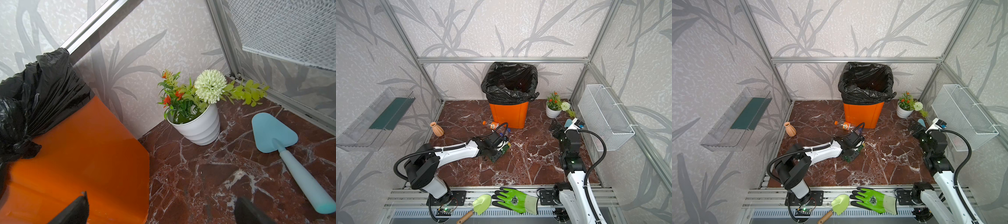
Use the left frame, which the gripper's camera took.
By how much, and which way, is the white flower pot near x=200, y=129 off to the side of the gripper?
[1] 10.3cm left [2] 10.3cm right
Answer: [2]
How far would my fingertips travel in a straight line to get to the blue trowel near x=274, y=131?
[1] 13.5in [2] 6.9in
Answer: [1]
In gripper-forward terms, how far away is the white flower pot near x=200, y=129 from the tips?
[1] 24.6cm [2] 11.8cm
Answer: [1]
